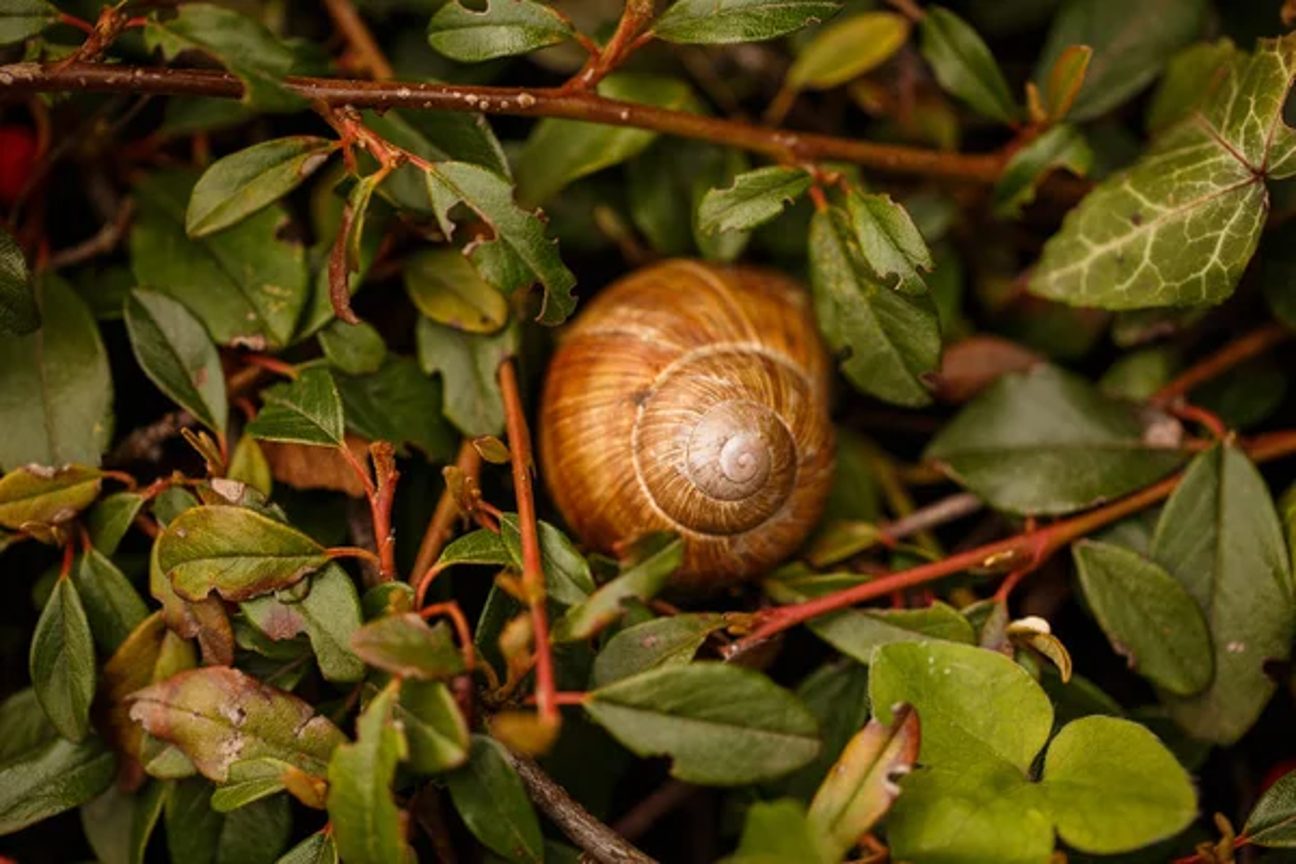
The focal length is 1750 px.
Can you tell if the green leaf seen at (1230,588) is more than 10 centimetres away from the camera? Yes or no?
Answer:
yes
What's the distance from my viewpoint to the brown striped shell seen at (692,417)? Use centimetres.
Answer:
About 19.6 centimetres from the camera.
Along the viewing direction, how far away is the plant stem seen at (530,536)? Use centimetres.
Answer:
I'd estimate 18.1 centimetres.
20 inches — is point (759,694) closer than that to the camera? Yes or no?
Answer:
yes
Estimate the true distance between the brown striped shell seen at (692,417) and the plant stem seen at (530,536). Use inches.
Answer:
1.0 inches
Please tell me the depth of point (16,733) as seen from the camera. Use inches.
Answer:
7.8 inches from the camera.
